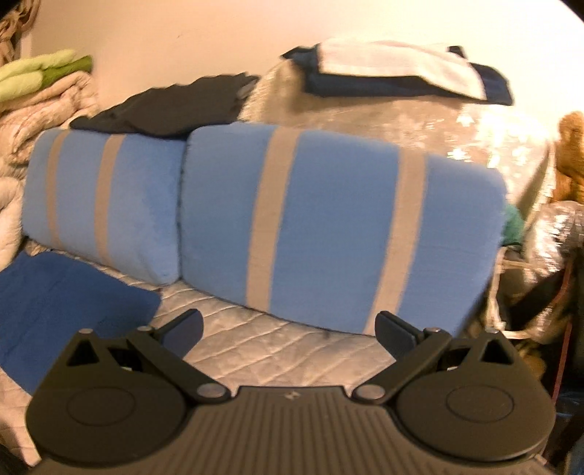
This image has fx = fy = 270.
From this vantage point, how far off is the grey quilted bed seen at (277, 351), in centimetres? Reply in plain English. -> The grey quilted bed seen at (277, 351) lies at roughly 45.3 cm from the camera.
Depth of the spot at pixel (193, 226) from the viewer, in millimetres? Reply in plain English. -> The depth of the spot at pixel (193, 226) is 470 mm.
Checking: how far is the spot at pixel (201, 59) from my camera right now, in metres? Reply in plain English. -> The range from the camera to the spot at pixel (201, 59) is 0.641 m.
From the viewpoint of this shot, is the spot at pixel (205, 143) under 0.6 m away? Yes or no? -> yes
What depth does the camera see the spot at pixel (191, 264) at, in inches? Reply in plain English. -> Looking through the camera, the spot at pixel (191, 264) is about 19.8 in away.
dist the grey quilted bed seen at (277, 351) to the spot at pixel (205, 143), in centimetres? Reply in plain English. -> The direct distance between the grey quilted bed seen at (277, 351) and the spot at pixel (205, 143) works out to 38.3 cm.
